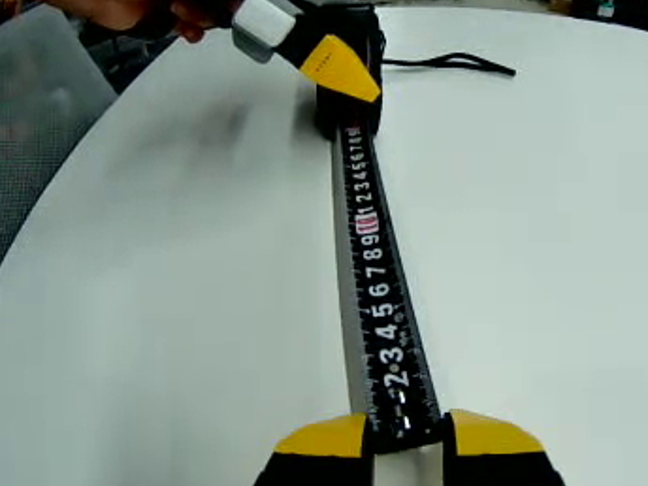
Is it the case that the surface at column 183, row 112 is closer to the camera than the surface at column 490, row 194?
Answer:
no
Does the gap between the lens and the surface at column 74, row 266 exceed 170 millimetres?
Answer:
yes
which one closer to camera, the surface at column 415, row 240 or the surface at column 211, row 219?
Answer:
the surface at column 415, row 240
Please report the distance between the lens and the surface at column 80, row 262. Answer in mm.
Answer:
211 millimetres
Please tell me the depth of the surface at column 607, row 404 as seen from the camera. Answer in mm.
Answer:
117 millimetres
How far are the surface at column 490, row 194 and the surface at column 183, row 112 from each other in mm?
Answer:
273 millimetres
